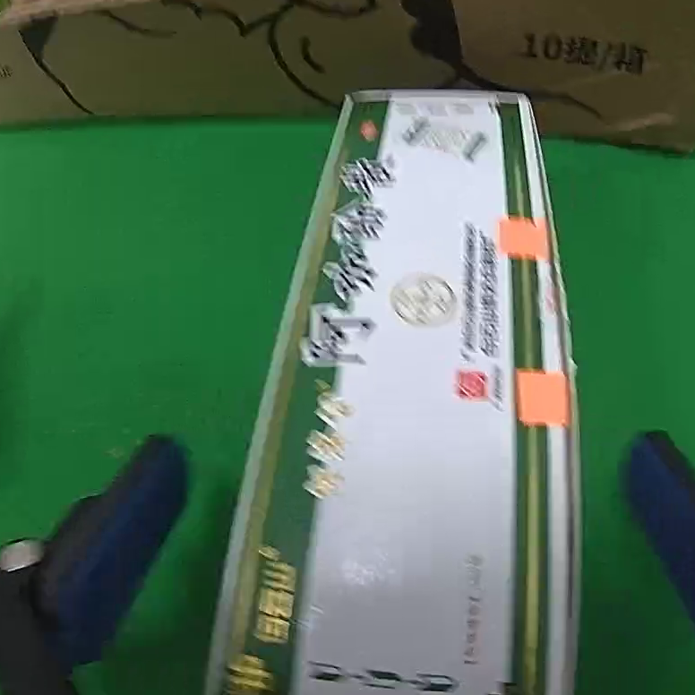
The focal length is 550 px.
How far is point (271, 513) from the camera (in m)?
0.089
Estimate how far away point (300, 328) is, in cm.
11.5
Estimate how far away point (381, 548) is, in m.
0.085
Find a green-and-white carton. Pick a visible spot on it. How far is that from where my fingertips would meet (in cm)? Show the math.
Where the fingertips would meet: pixel (407, 427), depth: about 12.9 cm
Green-and-white carton: pixel (399, 593), depth: about 7.9 cm
Ahead = object depth - fingertip depth = 7.9 - 12.9 = -5.0 cm
Right of the fingertips: about -0.2 cm
Down from the fingertips: about 1.6 cm
Straight-line distance = sqrt(ahead^2 + right^2 + down^2) = sqrt((-5.0)^2 + (-0.2)^2 + 1.6^2) = 5.3 cm
